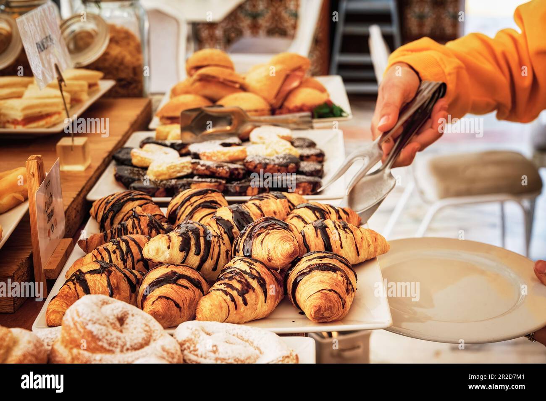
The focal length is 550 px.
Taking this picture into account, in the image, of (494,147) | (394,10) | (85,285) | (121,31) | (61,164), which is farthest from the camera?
(394,10)

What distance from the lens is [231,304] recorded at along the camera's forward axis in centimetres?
80

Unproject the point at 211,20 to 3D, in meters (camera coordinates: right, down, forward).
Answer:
(-0.26, -0.76, 2.32)

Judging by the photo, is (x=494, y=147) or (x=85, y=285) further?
(x=494, y=147)

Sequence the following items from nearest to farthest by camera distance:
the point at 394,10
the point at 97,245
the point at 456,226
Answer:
the point at 97,245, the point at 456,226, the point at 394,10

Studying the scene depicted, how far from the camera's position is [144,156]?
1469 millimetres

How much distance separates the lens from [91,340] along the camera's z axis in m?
0.60

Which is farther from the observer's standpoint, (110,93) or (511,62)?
(110,93)

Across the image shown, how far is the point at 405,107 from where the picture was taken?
4.50ft

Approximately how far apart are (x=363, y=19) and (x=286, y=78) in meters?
4.53

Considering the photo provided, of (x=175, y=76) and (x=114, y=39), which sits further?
(x=175, y=76)

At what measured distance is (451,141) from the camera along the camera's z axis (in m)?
5.14

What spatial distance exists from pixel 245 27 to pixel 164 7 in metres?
2.35

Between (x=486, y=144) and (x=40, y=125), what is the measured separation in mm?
4362

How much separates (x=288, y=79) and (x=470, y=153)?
122cm

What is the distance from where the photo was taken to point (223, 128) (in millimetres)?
1695

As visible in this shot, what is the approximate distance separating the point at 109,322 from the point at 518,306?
72 centimetres

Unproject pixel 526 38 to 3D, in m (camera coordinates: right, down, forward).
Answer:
(0.74, -0.47, 1.60)

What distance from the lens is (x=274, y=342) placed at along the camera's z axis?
68 cm

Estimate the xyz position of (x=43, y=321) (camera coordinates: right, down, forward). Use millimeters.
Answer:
(-338, 178, 810)

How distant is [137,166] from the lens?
1.48 m

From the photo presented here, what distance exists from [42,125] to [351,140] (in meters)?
3.80

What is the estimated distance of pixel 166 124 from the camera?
72.9 inches
